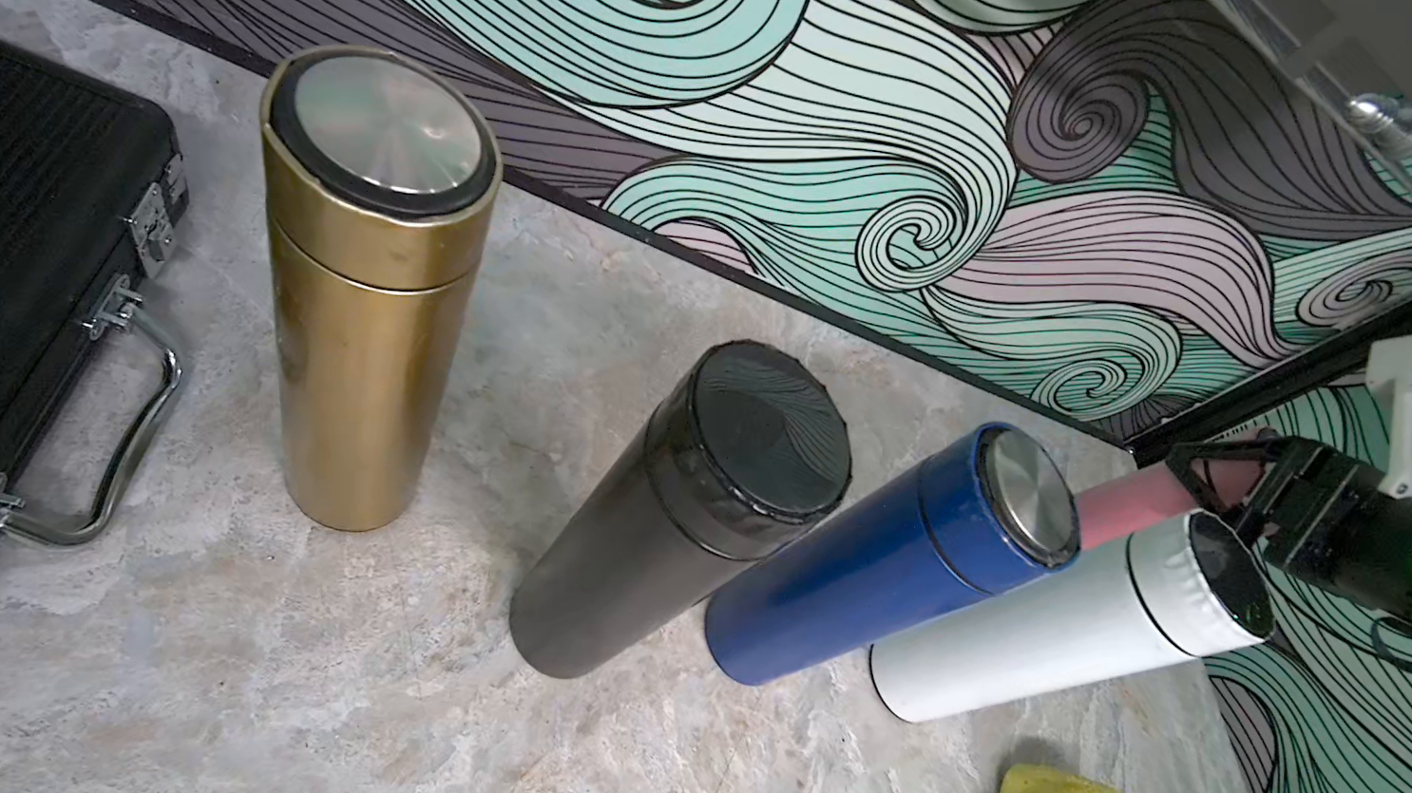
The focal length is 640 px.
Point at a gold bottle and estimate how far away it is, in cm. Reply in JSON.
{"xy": [379, 147], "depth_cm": 17.9}
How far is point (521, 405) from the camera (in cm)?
42.6
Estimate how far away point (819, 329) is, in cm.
61.2
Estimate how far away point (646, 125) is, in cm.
50.9
